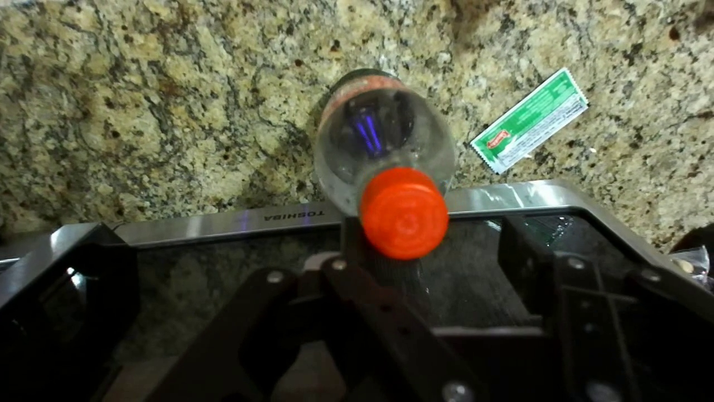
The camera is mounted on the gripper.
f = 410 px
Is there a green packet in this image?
yes
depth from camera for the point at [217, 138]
353 mm
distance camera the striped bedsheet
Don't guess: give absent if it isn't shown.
absent
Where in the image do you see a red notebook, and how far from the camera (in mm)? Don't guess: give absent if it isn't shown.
absent
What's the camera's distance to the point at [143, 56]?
324 mm
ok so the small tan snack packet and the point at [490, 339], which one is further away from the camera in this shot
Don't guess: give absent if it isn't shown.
absent
